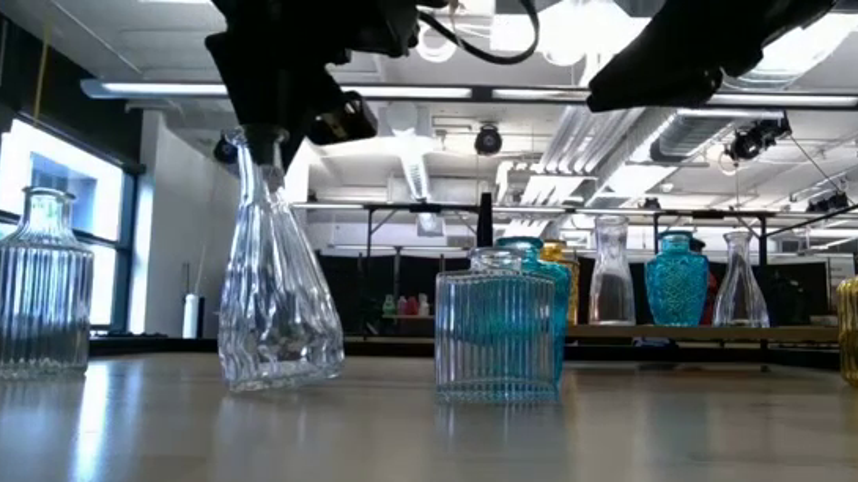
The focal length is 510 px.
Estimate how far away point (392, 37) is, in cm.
32.1
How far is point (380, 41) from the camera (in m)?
0.330
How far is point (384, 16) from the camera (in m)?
0.303
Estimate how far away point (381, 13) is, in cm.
29.9
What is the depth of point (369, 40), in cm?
33.3
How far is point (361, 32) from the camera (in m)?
0.327
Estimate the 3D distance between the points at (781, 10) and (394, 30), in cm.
20.7
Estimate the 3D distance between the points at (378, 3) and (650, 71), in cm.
16.4
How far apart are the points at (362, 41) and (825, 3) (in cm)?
27.8
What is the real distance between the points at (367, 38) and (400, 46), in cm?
2.4
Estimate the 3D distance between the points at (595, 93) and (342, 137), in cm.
19.8
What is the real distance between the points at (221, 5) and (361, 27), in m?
0.080
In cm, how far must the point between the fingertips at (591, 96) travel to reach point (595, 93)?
1.6
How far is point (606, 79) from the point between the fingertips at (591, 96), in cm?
2.1
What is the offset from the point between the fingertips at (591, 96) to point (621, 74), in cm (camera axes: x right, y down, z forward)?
1.2, -0.5, -2.4
